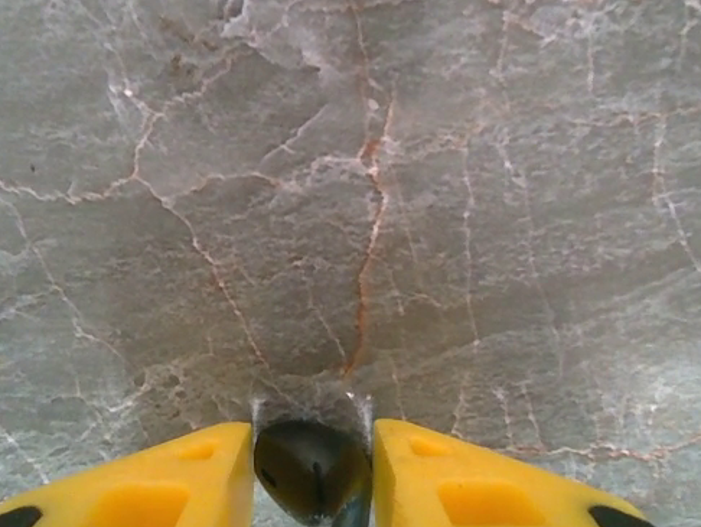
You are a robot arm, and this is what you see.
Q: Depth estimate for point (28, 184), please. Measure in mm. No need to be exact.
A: ~74 mm
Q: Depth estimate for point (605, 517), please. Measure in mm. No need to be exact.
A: ~64 mm
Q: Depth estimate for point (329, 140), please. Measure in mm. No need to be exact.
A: ~75 mm
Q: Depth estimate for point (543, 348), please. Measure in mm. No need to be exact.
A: ~90 mm
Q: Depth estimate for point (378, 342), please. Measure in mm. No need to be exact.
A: ~87 mm
